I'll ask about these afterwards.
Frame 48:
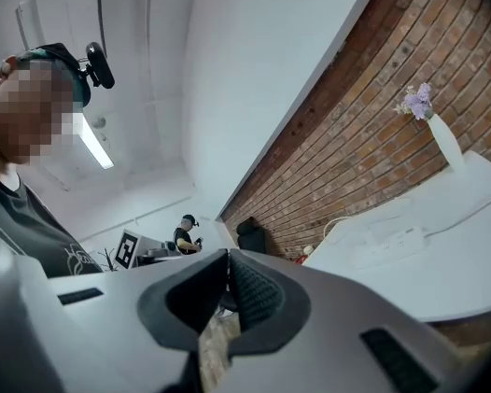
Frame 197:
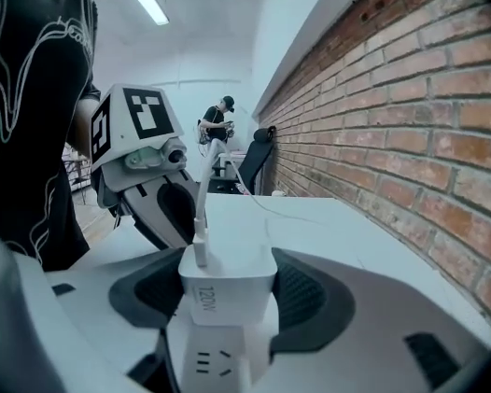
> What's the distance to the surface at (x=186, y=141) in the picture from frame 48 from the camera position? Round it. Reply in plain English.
It's roughly 232 cm from the lens.
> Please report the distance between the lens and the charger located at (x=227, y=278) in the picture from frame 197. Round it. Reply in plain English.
About 7 cm from the camera.
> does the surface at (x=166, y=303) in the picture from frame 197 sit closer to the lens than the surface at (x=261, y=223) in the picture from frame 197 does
Yes
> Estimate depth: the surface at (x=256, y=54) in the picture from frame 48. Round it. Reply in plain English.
Depth: 60 cm.
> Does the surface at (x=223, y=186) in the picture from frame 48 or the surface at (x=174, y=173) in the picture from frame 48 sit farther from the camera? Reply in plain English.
The surface at (x=174, y=173) in the picture from frame 48 lies farther out.
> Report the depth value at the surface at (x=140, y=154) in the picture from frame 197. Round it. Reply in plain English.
Roughly 11 cm from the viewpoint.
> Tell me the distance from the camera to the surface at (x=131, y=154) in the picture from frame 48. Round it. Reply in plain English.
That's 207 cm.
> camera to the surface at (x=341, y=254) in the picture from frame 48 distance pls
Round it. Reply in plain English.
52 cm from the camera.
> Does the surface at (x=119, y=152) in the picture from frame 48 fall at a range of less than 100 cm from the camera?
No
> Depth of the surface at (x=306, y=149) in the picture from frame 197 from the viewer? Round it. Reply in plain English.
The camera is 72 cm from the surface at (x=306, y=149) in the picture from frame 197.
